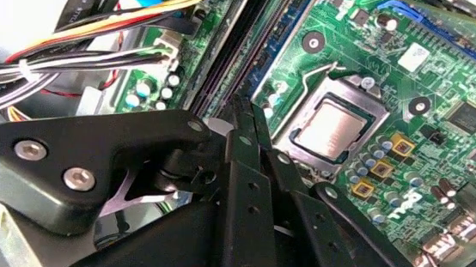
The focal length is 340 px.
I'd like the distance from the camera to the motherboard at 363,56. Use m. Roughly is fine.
The depth is 0.18 m.

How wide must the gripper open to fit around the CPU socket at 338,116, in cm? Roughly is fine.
6 cm wide.

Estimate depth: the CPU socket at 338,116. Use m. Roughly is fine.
Maybe 0.19 m.

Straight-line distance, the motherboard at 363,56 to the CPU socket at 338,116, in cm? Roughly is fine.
About 4 cm.

